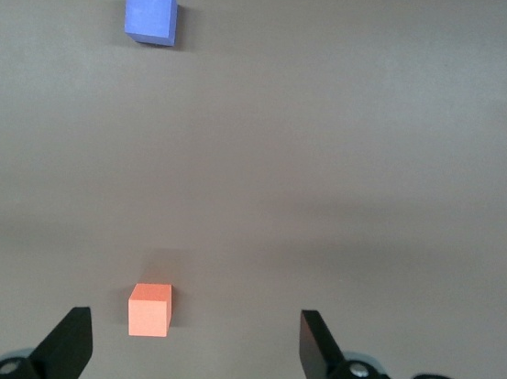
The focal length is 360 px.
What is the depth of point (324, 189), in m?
0.58
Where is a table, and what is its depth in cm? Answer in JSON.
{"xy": [367, 149], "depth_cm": 57.0}
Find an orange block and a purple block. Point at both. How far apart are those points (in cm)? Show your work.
Orange block: pixel (148, 310), depth ≈ 56.0 cm
Purple block: pixel (151, 16), depth ≈ 46.9 cm
Gap across the image ≈ 42.3 cm
Depth gap = 56.0 - 46.9 = 9.1 cm
Straight-line distance = √(gap across the image² + depth gap²) = √(42.3² + 9.1²) = 43.3 cm
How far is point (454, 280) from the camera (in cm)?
62.0
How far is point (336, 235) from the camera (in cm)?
59.9
